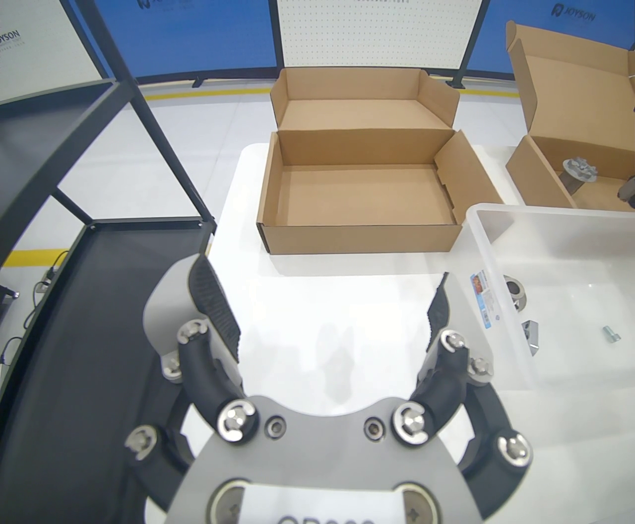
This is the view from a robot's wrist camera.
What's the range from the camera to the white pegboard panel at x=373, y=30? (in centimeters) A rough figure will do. 137
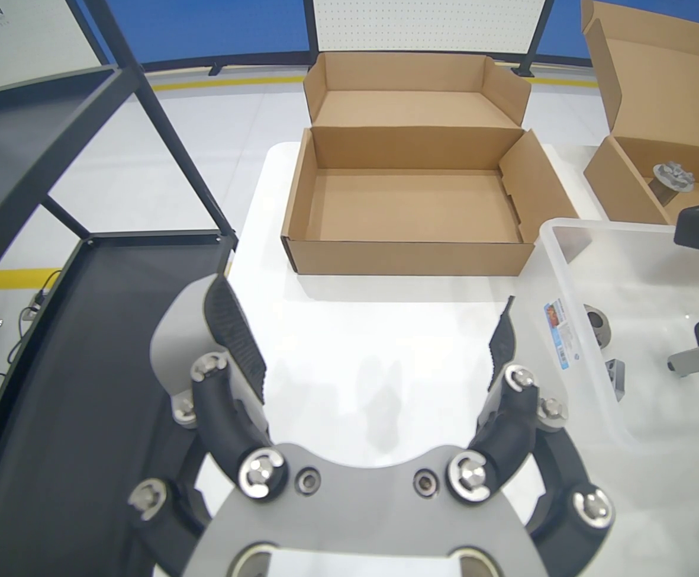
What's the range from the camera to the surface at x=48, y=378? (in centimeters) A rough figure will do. 49
